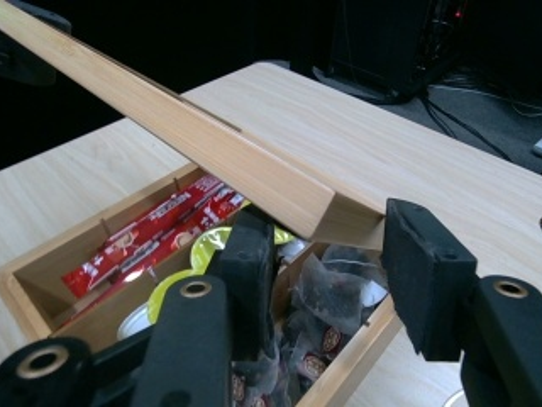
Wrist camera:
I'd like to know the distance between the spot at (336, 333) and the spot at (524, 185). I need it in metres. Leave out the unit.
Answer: 0.348
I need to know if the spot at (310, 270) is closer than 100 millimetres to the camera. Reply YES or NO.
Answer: NO
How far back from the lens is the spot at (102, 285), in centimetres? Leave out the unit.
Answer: 26.9
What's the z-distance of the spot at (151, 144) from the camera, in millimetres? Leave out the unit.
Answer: 507
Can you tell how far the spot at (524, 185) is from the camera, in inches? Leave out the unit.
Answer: 17.0
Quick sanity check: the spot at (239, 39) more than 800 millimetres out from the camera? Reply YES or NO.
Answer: YES
